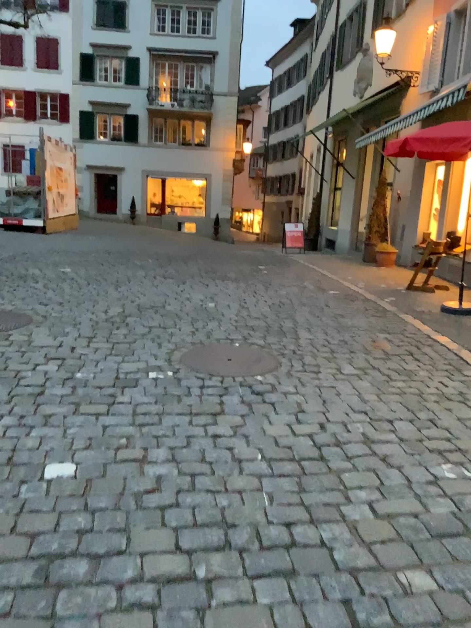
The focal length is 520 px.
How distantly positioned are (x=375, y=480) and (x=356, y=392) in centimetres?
111

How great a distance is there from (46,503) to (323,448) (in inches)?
55.1

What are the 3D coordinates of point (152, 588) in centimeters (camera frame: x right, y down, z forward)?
(-28, 94, 174)

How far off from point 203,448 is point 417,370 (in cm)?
214

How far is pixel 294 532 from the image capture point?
2092 millimetres

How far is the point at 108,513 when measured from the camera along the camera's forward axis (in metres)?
2.12

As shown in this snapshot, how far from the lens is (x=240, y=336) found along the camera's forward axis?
15.3ft

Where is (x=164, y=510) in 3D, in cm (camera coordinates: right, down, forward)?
(-29, 85, 217)

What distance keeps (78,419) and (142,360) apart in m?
1.03

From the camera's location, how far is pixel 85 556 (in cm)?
186

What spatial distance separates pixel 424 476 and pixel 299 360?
170cm

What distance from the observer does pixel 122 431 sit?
9.22 ft

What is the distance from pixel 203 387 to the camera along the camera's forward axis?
3490 millimetres

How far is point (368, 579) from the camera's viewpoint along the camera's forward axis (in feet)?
6.08

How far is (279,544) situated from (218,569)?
28 cm

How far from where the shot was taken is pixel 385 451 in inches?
109

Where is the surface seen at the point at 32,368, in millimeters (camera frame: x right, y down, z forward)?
(-1385, 416, 3562)

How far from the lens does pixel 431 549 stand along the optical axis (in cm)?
202
